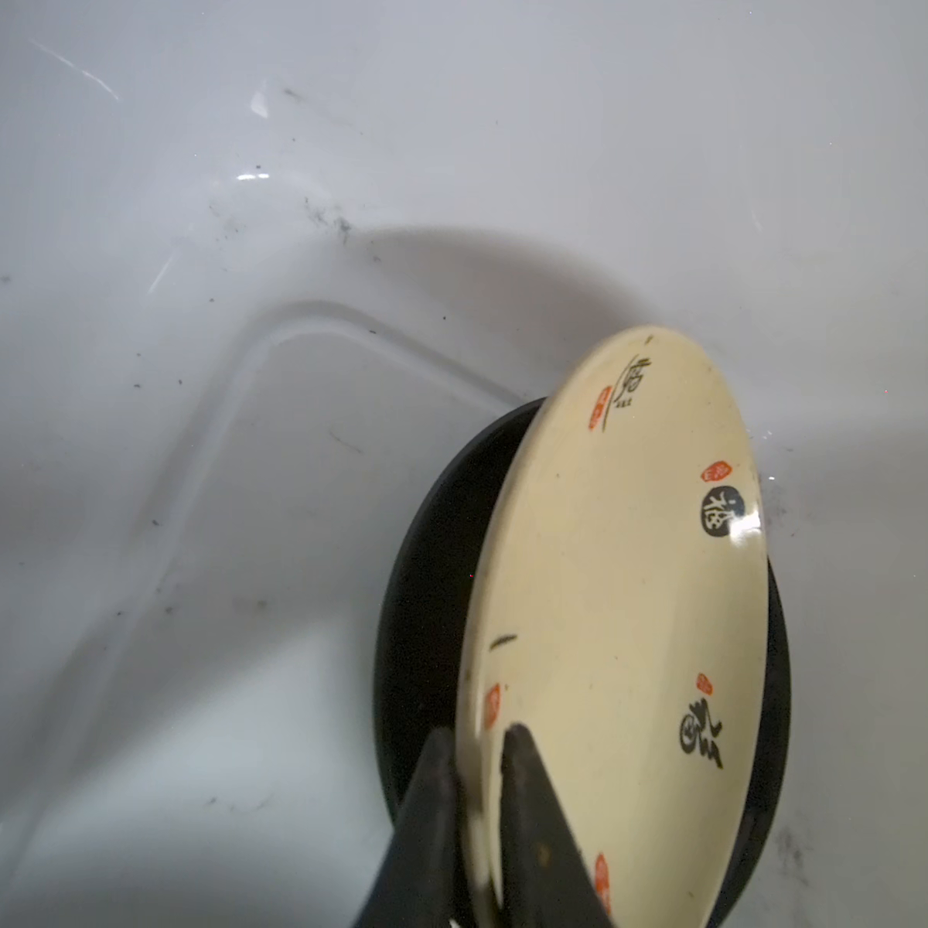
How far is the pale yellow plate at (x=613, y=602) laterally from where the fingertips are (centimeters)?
Right: 3.8 cm

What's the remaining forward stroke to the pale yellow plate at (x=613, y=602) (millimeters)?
47 mm

